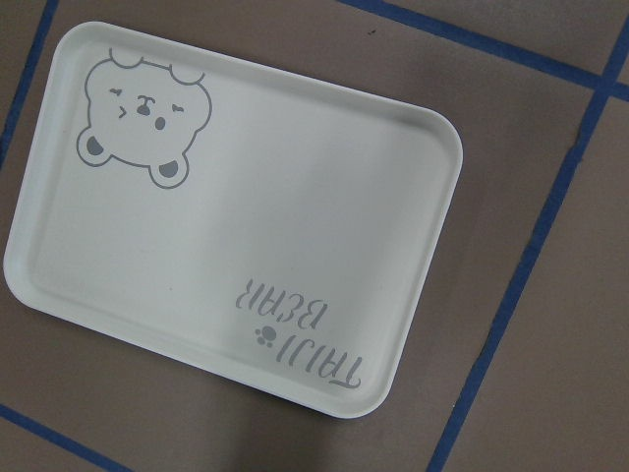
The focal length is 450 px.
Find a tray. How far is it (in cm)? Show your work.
Pixel: (230, 215)
Endpoints: (29, 162), (425, 275)
Apparent span = √((425 − 29)² + (275 − 162)²) = 412 px
True span ≈ 30.7 cm
Distance from the camera = focal length × true span ÷ apparent span = 450 × 30.7 ÷ 412 = 33.5 cm
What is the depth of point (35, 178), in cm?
34.9
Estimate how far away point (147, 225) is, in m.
0.344
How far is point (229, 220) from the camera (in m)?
0.336
